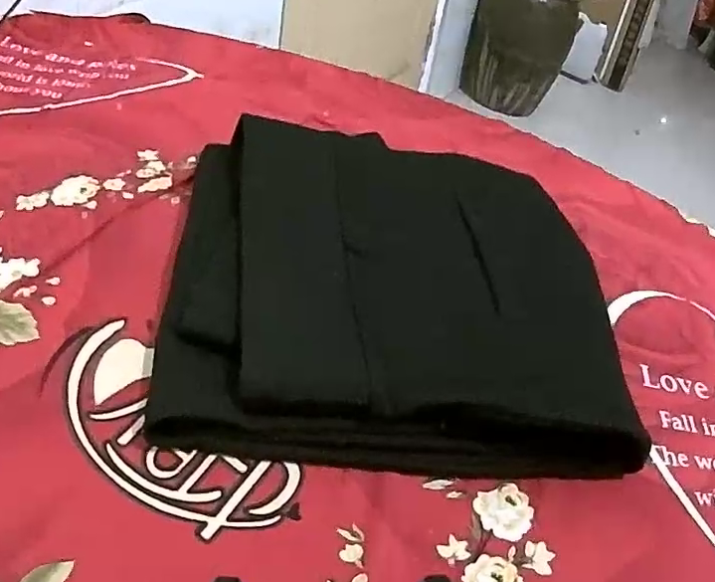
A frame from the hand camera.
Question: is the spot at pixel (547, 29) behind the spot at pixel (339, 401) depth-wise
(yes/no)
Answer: yes

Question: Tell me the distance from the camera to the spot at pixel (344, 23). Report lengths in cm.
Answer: approximately 121.3 centimetres

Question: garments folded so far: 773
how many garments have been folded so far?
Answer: 773 garments have been folded so far.

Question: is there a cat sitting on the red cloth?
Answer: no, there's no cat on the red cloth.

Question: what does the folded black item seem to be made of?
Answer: soft fabric

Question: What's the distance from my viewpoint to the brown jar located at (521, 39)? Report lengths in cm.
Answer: approximately 181.5 centimetres

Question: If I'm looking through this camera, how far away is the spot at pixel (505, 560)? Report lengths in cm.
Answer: approximately 21.5 centimetres

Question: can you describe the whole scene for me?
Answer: a folded black garment lies on a red cloth printed with pale flowers, leaves and white lettering. behind it there's a shiny light floor with a dark brownish pot standing on it.

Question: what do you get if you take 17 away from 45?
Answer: 28

